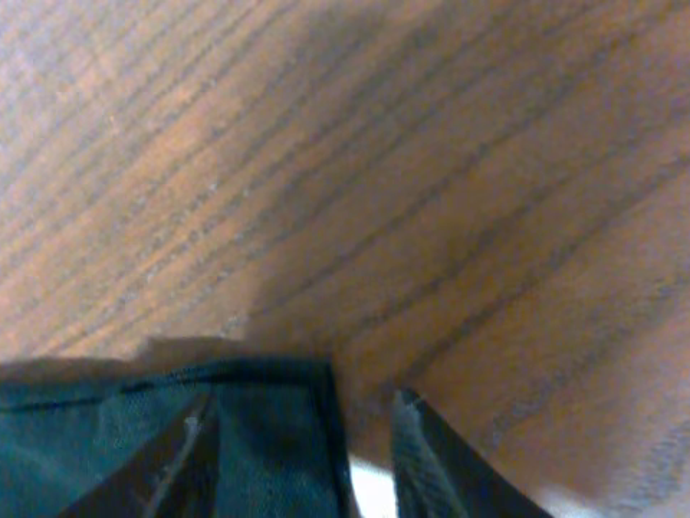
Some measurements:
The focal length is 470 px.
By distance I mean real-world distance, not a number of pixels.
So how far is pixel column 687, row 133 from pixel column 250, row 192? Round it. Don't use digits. eight centimetres
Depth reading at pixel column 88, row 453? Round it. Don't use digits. eleven centimetres
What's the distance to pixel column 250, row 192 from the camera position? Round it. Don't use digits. eleven centimetres
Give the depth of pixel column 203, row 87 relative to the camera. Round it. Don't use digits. eleven centimetres
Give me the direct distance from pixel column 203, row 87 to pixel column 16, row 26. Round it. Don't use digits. six centimetres
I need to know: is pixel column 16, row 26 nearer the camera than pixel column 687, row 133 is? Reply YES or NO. NO
